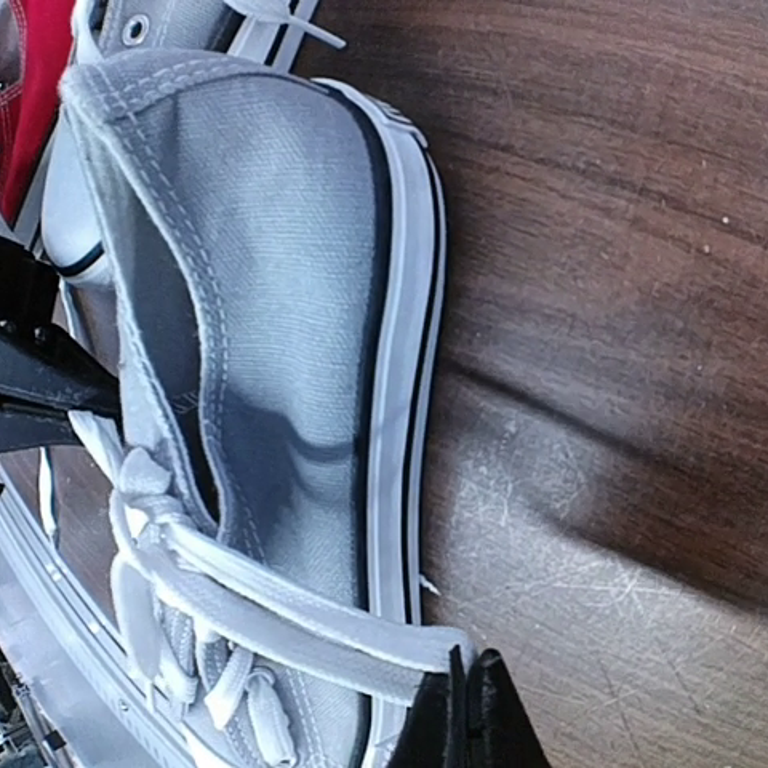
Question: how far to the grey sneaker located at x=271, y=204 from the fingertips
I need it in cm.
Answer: ~9.4 cm

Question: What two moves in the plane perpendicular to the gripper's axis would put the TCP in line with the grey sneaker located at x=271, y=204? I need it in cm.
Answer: left 3.7 cm and up 7.9 cm

